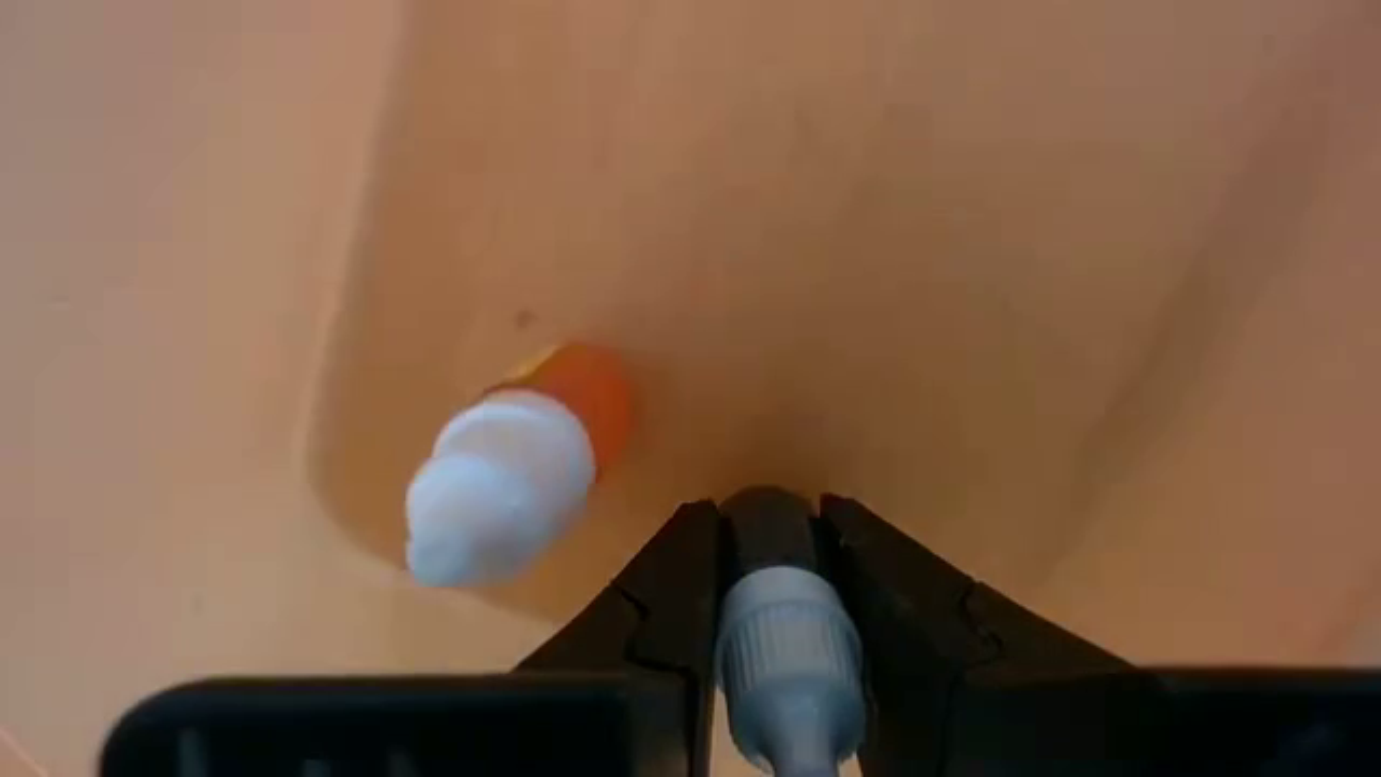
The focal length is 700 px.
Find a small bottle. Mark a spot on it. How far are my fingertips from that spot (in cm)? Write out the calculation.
Where the fingertips would meet: pixel (761, 517), depth ≈ 11.0 cm
Small bottle: pixel (529, 443), depth ≈ 7.6 cm
Ahead = object depth − fingertip depth = 7.6 − 11.0 = -3.4 cm
Right of the fingertips ≈ -2.8 cm
Down from the fingertips ≈ -1.4 cm
Distance = √(ahead² + right² + down²) = √((-3.4)² + (-2.8)² + (-1.4)²) = 4.6 cm
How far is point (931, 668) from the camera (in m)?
0.06
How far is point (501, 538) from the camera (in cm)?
7.2
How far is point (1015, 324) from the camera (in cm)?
9.9
